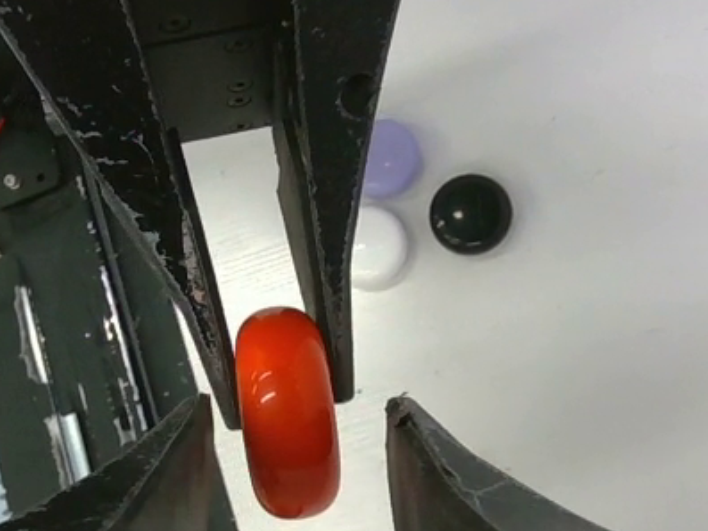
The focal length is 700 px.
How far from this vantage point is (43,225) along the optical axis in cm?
48.1

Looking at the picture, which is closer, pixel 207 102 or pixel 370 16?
pixel 370 16

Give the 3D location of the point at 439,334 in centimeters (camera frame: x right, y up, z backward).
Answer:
(5.2, -4.3, -42.8)

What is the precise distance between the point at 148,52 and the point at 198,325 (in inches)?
2.27

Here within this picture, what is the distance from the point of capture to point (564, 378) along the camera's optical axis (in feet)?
1.350

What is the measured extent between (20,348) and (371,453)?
0.832ft

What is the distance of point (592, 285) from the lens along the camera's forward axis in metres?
0.419

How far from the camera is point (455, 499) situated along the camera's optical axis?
0.087 metres

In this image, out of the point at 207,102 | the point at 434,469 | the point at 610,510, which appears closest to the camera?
the point at 434,469

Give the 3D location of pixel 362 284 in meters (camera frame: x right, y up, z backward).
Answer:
(0.005, -0.012, -0.433)

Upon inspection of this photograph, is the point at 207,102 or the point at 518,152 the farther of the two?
the point at 518,152

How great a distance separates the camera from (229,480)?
431 mm

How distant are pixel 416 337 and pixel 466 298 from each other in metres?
0.038

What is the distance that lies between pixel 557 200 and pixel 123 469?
0.376 m

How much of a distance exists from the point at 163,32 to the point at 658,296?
0.352 meters

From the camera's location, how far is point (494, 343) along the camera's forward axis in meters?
0.422

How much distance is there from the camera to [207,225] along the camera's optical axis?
465 millimetres

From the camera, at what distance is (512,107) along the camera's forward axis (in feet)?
1.466

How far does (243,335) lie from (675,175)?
1.150ft

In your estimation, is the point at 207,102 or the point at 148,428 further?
the point at 148,428

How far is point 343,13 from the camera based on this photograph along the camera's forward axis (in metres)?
0.122

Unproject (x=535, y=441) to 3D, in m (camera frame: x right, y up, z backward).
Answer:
(0.106, -0.103, -0.407)

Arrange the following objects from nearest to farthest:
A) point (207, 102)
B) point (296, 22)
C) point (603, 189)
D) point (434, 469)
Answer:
1. point (434, 469)
2. point (296, 22)
3. point (207, 102)
4. point (603, 189)
